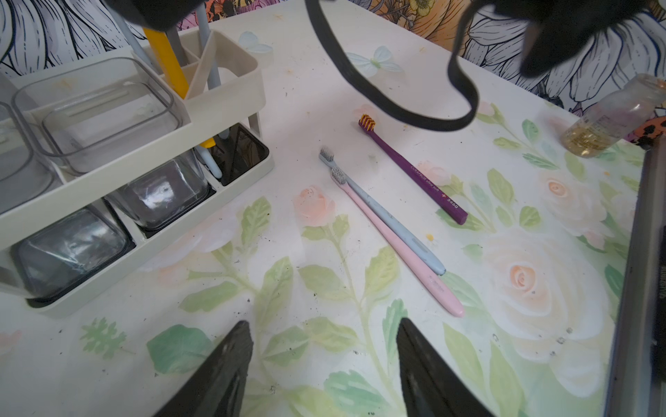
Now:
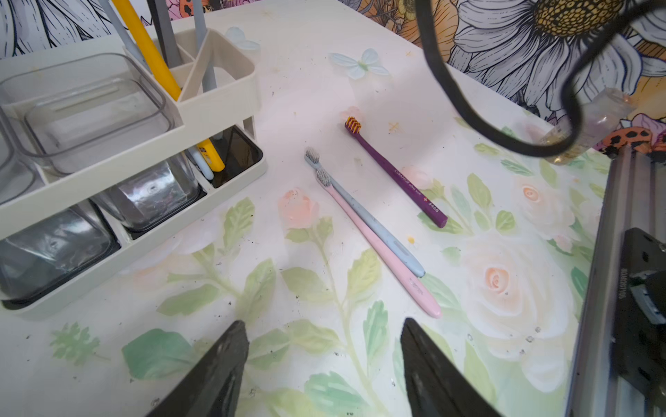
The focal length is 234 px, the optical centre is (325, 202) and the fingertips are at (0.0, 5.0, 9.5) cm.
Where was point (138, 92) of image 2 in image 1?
[147, 95]
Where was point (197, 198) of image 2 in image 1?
[207, 196]
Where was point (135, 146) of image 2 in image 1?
[144, 145]
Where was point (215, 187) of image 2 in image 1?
[224, 185]
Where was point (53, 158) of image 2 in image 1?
[70, 158]
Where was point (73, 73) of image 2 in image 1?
[86, 79]
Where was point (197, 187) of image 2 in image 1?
[207, 186]
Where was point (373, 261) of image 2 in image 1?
[391, 259]
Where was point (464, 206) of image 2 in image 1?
[485, 202]
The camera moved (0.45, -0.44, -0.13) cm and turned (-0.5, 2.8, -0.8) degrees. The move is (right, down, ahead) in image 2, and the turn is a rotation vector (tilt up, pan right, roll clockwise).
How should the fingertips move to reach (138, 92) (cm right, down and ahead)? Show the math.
Match in image 1: (147, 95)
Lens distortion: small
Without the rotation = (147, 95) rotated by (0.5, -2.8, 0.8) degrees = (129, 86)
Shift in x = 129 - 138 = -9 px, too small to triangulate
Estimated depth ≈ 17.8 cm
Right of the camera ≈ -14.3 cm
Down from the camera ≈ -7.8 cm
From the fingertips = (right, down, depth) - fingertips = (-14.3, -7.8, 17.8) - (0.0, 5.0, 9.5) = (-14.3, -12.8, 8.3) cm
Is that point where the fingertips would close? no
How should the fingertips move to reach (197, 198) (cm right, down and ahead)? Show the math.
Match in image 1: (207, 196)
Lens distortion: small
Without the rotation = (207, 196) rotated by (0.5, -2.8, 0.8) degrees = (192, 192)
Shift in y = 192 - 198 = -6 px, too small to triangulate
Estimated depth ≈ 23.4 cm
Right of the camera = (x - centre x) × depth / focal length = (197 - 325) × 23.4 / 234 = -12.8 cm
Down from the camera = (y - centre y) × depth / focal length = (198 - 202) × 23.4 / 234 = -0.4 cm
From the fingertips = (right, down, depth) - fingertips = (-12.8, -0.4, 23.4) - (0.0, 5.0, 9.5) = (-12.8, -5.4, 13.9) cm
Is that point where the fingertips would close? no
